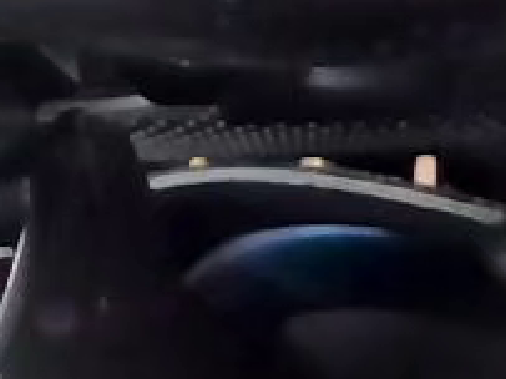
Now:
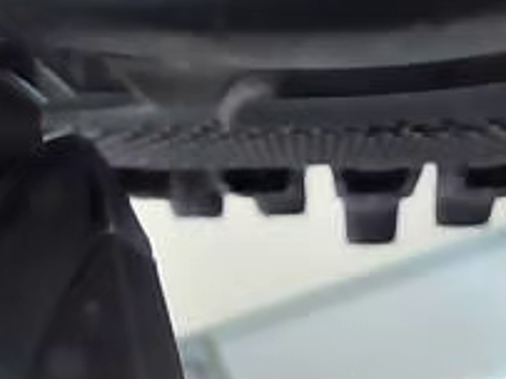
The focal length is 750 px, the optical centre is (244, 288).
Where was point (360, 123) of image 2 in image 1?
on the gripper
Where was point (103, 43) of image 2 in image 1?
on the gripper
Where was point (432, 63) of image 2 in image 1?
on the gripper
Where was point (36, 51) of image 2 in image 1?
on the gripper
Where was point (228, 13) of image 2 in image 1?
on the gripper
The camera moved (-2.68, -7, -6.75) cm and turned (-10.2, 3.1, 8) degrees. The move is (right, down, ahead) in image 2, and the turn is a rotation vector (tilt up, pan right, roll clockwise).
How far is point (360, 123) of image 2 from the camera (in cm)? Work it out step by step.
Same point in image 1: it moves with the camera, so can't triangulate
Depth by eye ≈ 7.3 cm
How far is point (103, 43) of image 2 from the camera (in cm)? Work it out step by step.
Same point in image 1: it moves with the camera, so can't triangulate
Depth by eye ≈ 5.8 cm
